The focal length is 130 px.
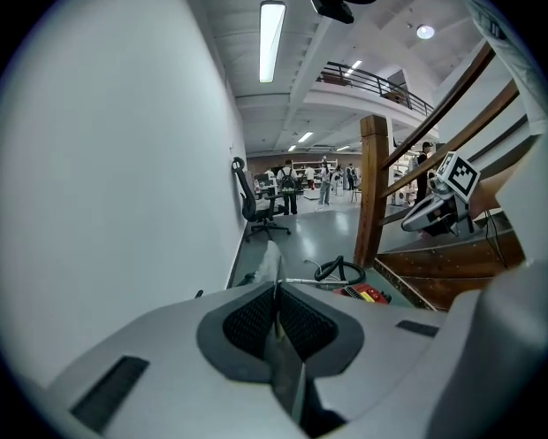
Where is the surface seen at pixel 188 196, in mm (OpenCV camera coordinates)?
(-425, -117, 595)

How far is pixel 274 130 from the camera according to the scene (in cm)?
387.4

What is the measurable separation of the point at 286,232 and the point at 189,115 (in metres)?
1.776

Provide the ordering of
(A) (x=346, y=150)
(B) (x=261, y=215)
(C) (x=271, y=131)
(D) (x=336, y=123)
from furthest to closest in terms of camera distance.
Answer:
1. (A) (x=346, y=150)
2. (C) (x=271, y=131)
3. (D) (x=336, y=123)
4. (B) (x=261, y=215)

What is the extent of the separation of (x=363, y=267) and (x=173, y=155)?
5.036 feet

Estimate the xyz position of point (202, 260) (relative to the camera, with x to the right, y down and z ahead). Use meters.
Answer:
(-0.389, 0.225, 0.662)

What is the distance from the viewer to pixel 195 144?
66.1cm

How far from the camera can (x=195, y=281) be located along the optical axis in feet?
1.805

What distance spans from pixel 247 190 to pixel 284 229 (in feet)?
2.489

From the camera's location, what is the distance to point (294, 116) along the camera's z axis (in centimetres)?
304.8

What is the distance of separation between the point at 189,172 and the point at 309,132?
14.027 ft

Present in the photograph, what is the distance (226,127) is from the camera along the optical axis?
1.387 m

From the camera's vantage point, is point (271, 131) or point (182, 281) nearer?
point (182, 281)

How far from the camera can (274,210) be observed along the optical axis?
1.632m

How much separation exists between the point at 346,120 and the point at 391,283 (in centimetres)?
431.3

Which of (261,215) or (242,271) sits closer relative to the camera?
(242,271)

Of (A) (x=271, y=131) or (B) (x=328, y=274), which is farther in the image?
(A) (x=271, y=131)

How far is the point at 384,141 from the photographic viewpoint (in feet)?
2.305

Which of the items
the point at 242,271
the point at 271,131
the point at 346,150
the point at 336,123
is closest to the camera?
the point at 242,271

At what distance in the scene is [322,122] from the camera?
335.1cm

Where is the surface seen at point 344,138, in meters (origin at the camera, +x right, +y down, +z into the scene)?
(2.598, -3.004, 4.163)

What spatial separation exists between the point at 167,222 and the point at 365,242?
4.238 ft

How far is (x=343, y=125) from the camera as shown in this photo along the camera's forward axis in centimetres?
331.1
